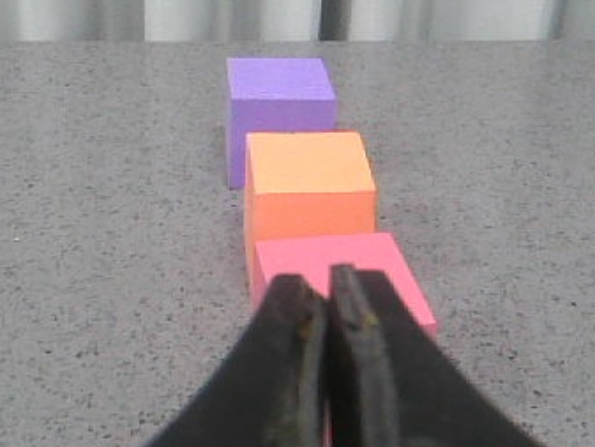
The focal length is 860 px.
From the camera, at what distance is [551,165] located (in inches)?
22.05

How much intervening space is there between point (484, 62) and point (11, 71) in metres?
0.369

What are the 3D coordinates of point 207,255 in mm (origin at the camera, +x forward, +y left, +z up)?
(458, 47, -16)

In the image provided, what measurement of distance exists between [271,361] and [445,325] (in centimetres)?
33.7

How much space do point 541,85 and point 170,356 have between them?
15.91 inches

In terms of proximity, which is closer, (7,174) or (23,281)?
(23,281)

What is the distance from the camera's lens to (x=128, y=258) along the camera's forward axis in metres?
0.452

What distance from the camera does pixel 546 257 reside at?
1.553 feet

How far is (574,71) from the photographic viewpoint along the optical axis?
69.6cm

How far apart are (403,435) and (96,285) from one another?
0.371 metres

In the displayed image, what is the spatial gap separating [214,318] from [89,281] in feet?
0.223

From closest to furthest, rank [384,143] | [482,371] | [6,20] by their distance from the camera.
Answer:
[482,371], [384,143], [6,20]

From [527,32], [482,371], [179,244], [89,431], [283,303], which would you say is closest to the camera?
[283,303]

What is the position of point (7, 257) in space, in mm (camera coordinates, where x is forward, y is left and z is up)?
(448, 146, -16)

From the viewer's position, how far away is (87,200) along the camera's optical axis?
0.495m

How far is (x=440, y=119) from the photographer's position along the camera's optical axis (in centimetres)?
60.8

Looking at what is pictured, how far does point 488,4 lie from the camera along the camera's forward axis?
2.461 ft

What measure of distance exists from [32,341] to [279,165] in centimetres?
13.6

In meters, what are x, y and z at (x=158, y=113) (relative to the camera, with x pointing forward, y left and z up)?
(0.591, 0.095, 0.075)

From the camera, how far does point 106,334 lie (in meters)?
0.404

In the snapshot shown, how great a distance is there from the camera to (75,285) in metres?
0.432

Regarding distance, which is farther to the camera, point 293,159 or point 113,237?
point 113,237

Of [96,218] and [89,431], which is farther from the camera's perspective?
[96,218]
